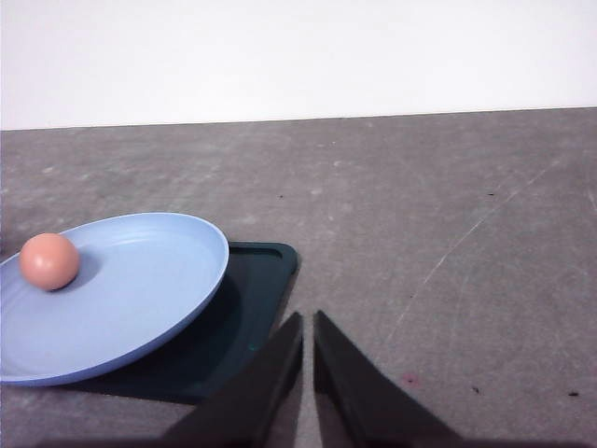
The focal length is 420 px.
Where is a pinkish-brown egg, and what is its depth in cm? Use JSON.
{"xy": [50, 261], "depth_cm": 32.9}
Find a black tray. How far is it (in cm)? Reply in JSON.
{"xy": [247, 316], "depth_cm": 30.8}
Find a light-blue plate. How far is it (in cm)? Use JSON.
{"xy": [141, 290], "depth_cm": 34.0}
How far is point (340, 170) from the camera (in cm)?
52.7
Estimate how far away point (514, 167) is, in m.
0.491
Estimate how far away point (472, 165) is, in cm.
50.6
